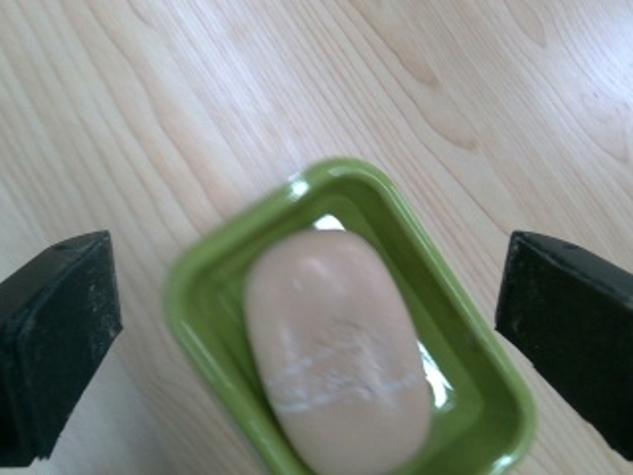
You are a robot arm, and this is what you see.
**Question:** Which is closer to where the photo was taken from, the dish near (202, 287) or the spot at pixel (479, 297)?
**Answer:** The closer one is the dish near (202, 287).

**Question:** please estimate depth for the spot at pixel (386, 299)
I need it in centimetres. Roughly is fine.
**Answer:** Roughly 15 cm from the viewpoint.

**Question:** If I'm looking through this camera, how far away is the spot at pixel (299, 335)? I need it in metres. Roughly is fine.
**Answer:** Approximately 0.15 m.

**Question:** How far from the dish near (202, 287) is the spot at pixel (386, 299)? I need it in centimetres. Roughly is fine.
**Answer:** 7 cm or so.

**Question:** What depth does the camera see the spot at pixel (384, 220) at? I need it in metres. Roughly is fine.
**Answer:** It's about 0.17 m away.

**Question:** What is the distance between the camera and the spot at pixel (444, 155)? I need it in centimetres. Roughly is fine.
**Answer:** Around 20 cm.

